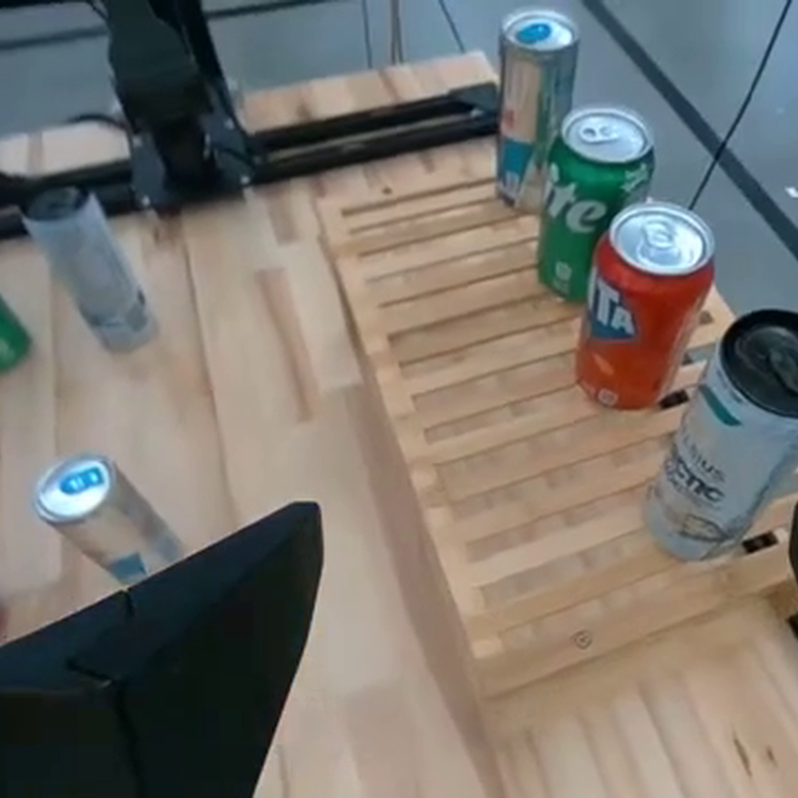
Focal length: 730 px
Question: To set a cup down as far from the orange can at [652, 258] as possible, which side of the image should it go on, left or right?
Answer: left

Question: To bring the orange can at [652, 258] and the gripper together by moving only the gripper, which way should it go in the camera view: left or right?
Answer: right

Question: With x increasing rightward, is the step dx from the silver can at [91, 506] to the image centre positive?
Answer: yes

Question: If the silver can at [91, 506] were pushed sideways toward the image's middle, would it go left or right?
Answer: right

